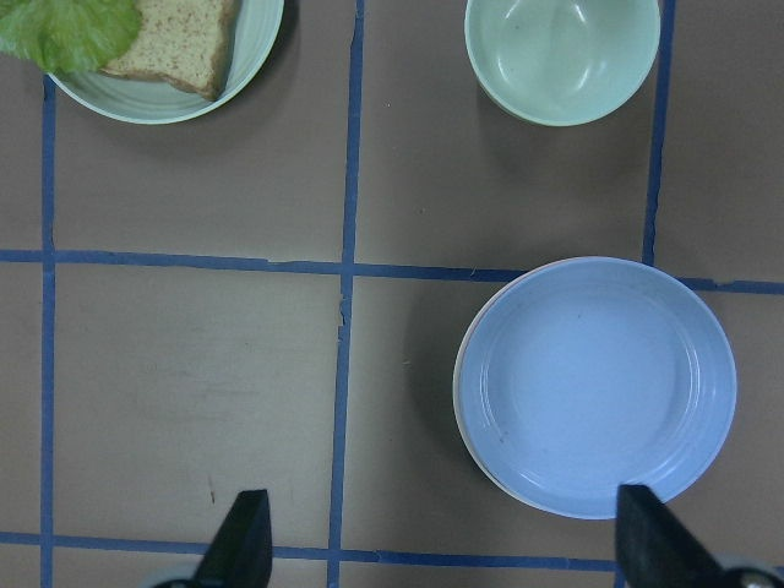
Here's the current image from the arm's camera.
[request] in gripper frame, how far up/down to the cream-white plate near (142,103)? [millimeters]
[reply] 177 up
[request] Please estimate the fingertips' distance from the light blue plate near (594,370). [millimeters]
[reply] 337
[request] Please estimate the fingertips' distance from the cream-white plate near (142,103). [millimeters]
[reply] 406
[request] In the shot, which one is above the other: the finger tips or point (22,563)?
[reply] the finger tips
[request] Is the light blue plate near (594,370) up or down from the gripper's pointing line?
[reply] down
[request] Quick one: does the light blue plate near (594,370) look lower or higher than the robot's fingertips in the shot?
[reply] higher
